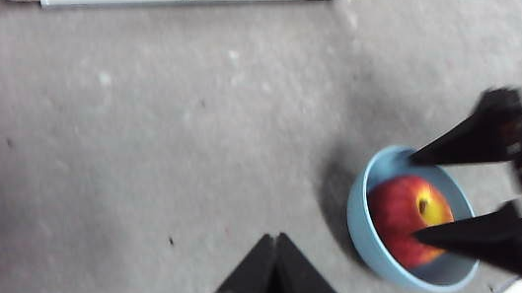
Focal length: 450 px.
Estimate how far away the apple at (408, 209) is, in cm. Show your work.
Actual size ≈ 7.0 cm
Edge pixels: (393, 178), (433, 258)
Apparent size = √((433 - 393)² + (258 - 178)²) = 89 px
Distance from the camera = focal length · actual size / apparent size = 450 · 7.0 / 89 = 35.4 cm
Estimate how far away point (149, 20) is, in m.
0.403
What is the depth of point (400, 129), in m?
0.500
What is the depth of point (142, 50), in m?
0.384
